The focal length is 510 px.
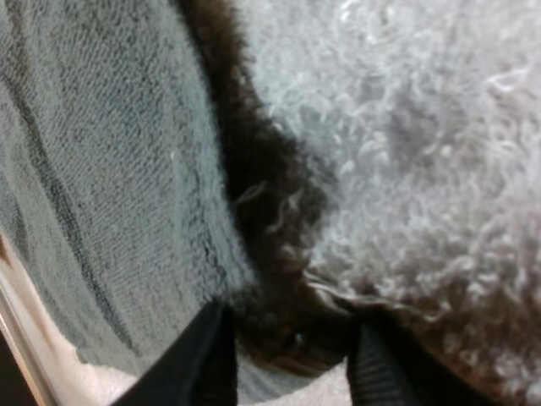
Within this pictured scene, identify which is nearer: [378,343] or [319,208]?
[378,343]

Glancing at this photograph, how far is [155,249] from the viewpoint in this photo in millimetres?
178

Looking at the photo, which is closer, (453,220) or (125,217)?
(453,220)

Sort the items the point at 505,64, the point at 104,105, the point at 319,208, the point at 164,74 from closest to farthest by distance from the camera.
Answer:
the point at 505,64
the point at 319,208
the point at 164,74
the point at 104,105

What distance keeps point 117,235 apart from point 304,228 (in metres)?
0.114

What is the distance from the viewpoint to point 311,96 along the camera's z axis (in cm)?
10.2

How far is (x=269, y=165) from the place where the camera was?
0.382 feet

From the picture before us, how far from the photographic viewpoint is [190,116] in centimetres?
13.3

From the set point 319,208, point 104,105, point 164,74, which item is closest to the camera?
point 319,208

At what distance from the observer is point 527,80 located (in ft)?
0.241

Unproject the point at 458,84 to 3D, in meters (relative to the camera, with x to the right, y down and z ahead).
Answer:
(0.028, -0.020, 0.081)

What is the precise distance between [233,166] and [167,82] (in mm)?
32

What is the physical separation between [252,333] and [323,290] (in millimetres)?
24

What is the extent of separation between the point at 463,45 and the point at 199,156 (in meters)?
0.075

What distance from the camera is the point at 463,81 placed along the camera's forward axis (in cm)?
8.0

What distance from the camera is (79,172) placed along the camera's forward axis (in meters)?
0.209

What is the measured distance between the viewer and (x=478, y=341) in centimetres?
9.3

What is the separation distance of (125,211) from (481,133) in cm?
13.9

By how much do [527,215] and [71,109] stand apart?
0.536 feet

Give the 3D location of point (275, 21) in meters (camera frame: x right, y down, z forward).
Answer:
(0.000, -0.037, 0.102)

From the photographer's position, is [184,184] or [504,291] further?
[184,184]

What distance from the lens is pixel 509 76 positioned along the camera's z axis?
7.5cm

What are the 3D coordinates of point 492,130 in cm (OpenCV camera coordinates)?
(3.3, -1.2, 8.0)
